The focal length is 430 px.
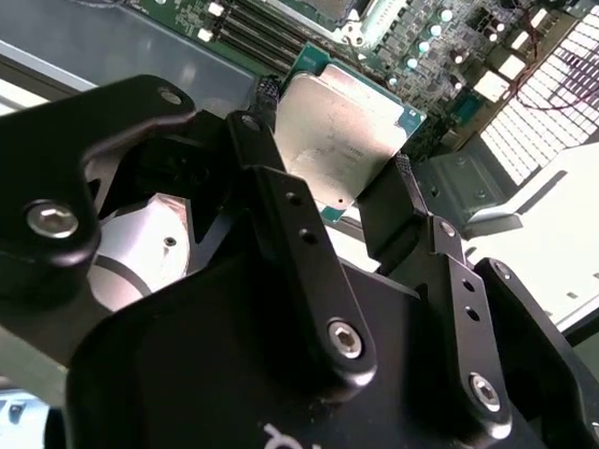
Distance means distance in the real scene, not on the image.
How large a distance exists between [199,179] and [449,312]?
0.068 meters

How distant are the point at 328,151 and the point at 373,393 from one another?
0.305ft

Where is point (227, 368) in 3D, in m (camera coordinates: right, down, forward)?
(-0.011, 0.022, 0.064)

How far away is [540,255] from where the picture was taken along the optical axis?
50.2cm

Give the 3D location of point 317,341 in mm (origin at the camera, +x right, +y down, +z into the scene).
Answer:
(3, 18, 65)

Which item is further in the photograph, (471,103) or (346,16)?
(471,103)

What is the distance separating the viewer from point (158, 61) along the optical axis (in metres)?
0.335

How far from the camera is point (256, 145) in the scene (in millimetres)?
106

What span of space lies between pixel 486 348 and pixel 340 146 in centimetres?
8.3

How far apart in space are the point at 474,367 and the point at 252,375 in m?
0.043

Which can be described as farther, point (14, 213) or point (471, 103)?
point (471, 103)

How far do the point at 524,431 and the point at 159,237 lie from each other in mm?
392

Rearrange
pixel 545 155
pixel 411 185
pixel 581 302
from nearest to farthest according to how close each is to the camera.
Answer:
pixel 411 185, pixel 545 155, pixel 581 302

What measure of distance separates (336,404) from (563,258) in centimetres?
53.7

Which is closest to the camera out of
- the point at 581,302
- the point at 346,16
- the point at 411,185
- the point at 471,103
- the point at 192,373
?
the point at 192,373

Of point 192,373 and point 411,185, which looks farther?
point 411,185

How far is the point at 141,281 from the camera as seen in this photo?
1.255ft

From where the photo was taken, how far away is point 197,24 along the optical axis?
324 millimetres

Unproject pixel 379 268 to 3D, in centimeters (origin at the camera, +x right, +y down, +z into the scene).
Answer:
(2.6, 1.4, 13.8)

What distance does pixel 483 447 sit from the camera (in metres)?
0.074

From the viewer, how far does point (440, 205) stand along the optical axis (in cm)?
29.8

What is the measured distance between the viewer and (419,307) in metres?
0.098

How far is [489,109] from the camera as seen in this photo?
0.340m
